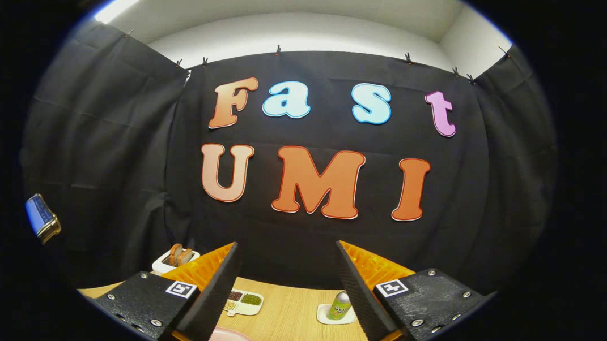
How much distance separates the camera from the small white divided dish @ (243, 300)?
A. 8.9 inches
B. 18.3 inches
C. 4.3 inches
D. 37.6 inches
B
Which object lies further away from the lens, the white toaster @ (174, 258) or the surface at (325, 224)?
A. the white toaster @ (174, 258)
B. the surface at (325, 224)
B
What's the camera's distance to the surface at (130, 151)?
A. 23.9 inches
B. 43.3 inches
A
